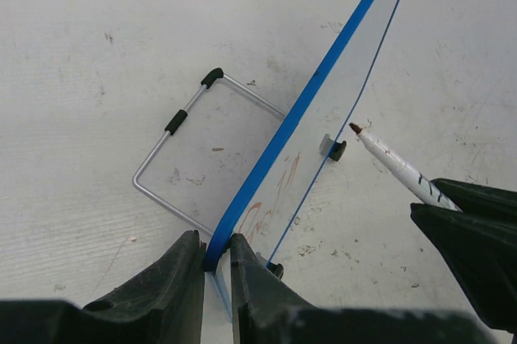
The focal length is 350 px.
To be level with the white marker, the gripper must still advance 4.5 cm.
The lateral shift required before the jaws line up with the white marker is 9.6 cm right.
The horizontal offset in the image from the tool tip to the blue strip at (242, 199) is 1.1 cm right.
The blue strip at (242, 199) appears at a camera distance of 13.2 cm.
